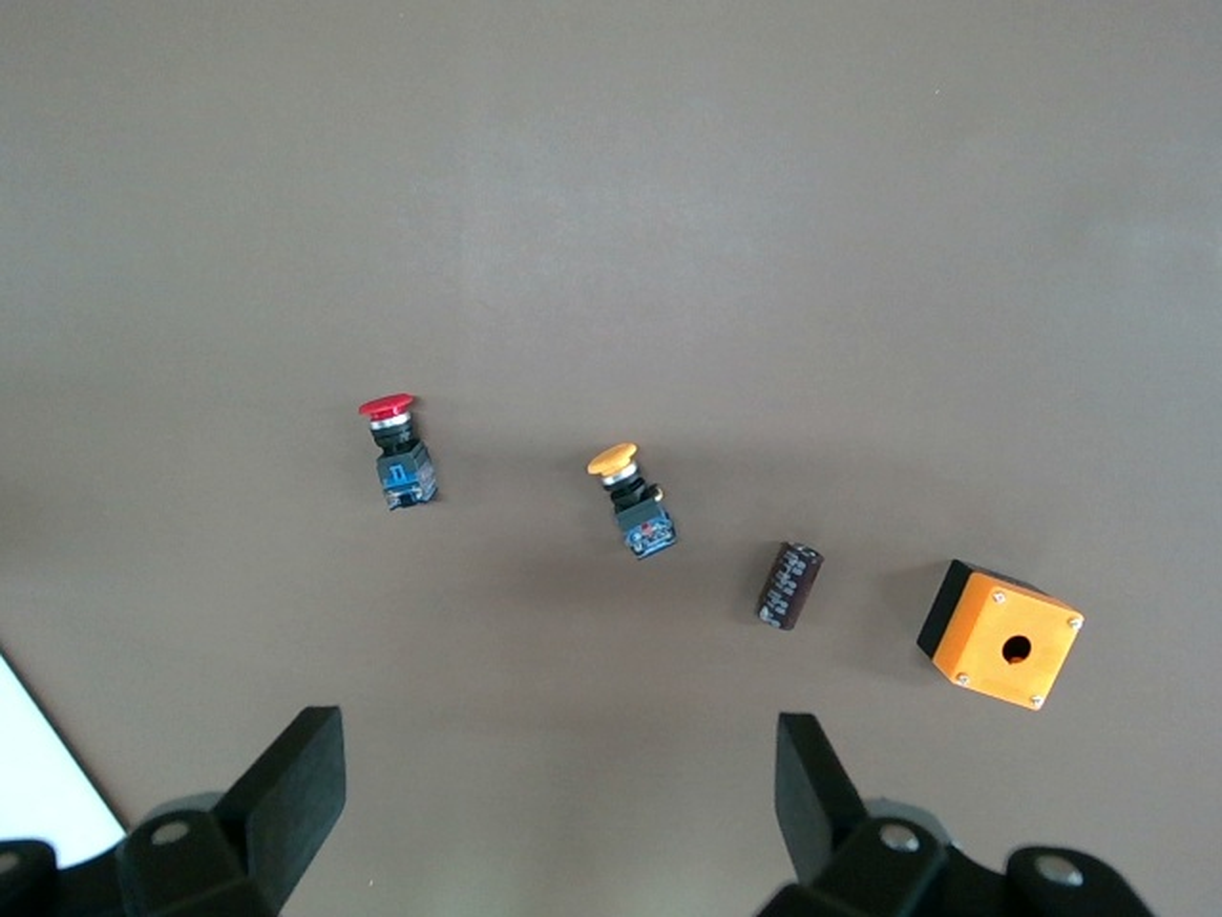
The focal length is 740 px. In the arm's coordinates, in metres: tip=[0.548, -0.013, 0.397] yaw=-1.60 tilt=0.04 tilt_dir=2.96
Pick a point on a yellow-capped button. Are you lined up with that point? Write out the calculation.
Yellow-capped button: pixel (608, 463)
Spot straight below the gripper: (598, 465)
Offset right in the picture ≈ 0.007 m
Offset up in the picture ≈ 0.002 m
Picture right, in the arm's axes = (cos(yaw), sin(yaw)) = (cos(-1.60), sin(-1.60)) = (-0.029, -1.000)
Picture up, in the arm's axes = (-sin(yaw), cos(yaw)) = (1.000, -0.029)
Move = offset right · picture right + offset up · picture up = 0.007 · (-0.029, -1.000) + 0.002 · (1.000, -0.029) = (0.002, -0.007) m
Target = tip + move = (0.548, -0.013) + (0.002, -0.007) = (0.550, -0.020) m
Length of the move = √(0.002² + (-0.007)²) = 0.007 m
Lined up (within 0.02 m)? 0.007 < 0.02, so yes
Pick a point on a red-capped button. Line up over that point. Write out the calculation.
Red-capped button: pixel (392, 405)
Spot straight below the gripper: (598, 465)
Offset right in the picture ≈ -0.143 m
Offset up in the picture ≈ 0.045 m
Picture right, in the arm's axes = (cos(yaw), sin(yaw)) = (cos(-1.60), sin(-1.60)) = (-0.029, -1.000)
Picture up, in the arm's axes = (-sin(yaw), cos(yaw)) = (1.000, -0.029)
Move = offset right · picture right + offset up · picture up = -0.143 · (-0.029, -1.000) + 0.045 · (1.000, -0.029) = (0.049, 0.142) m
Target = tip + move = (0.548, -0.013) + (0.049, 0.142) = (0.597, 0.129) m
Length of the move = √(0.049² + 0.142²) = 0.150 m
Lined up before the move (within 0.02 m)? 0.150 ≥ 0.02, so no
